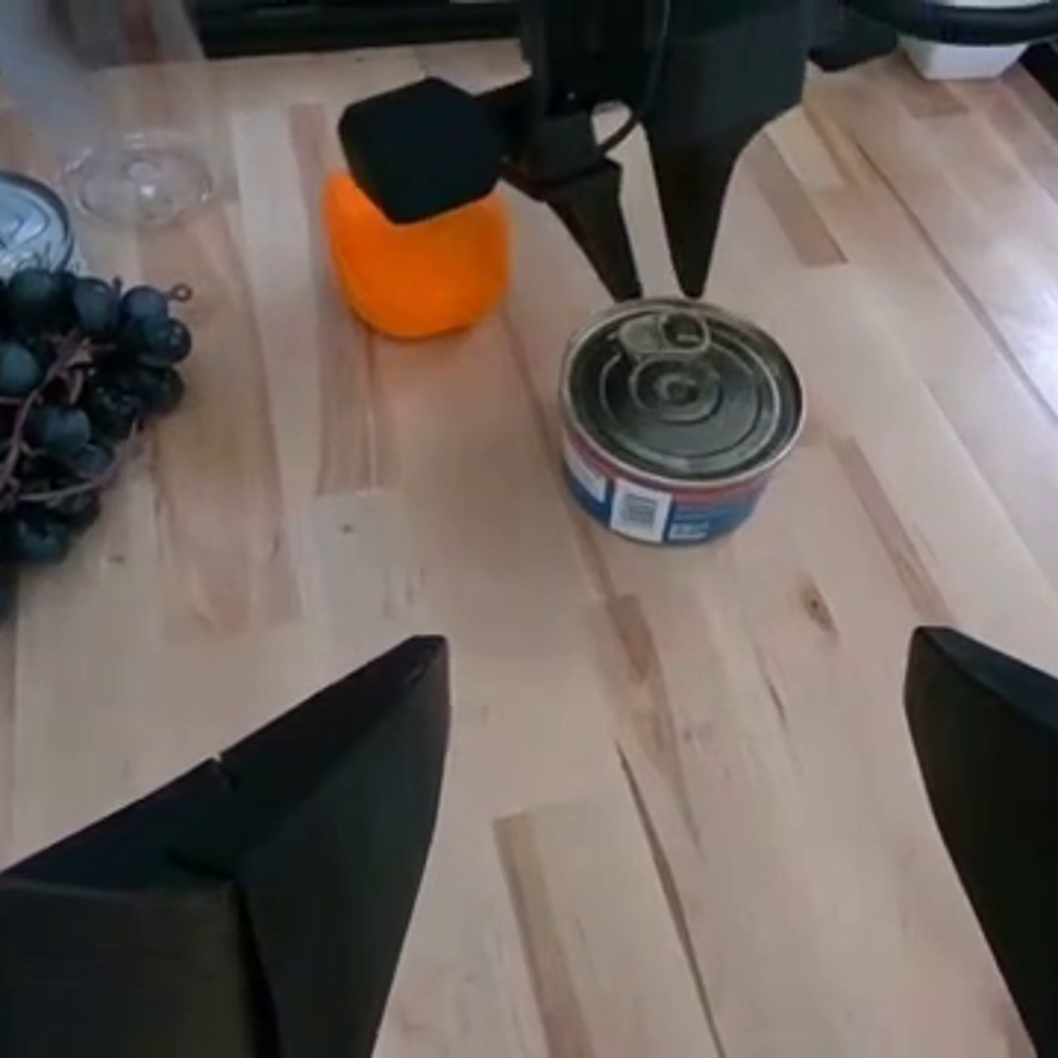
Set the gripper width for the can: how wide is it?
7.9 cm
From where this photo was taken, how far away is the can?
31.7 cm
